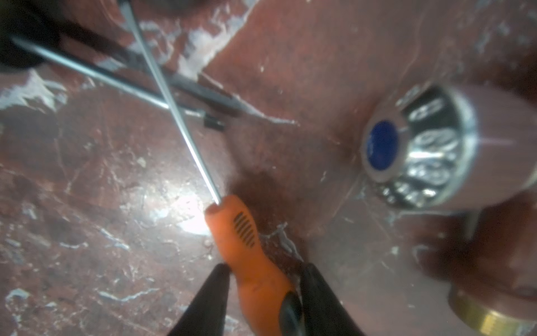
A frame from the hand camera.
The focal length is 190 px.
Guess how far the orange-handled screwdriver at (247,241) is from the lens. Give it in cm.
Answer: 8.0 centimetres
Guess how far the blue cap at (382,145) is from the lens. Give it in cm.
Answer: 6.1 centimetres
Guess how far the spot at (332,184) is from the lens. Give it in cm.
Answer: 8.7 centimetres
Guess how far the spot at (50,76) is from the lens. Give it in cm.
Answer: 8.2 centimetres
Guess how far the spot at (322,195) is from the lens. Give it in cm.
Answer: 8.9 centimetres
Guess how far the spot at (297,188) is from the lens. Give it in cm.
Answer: 8.9 centimetres
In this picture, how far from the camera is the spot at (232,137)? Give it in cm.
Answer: 8.5 centimetres
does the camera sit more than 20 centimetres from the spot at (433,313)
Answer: no
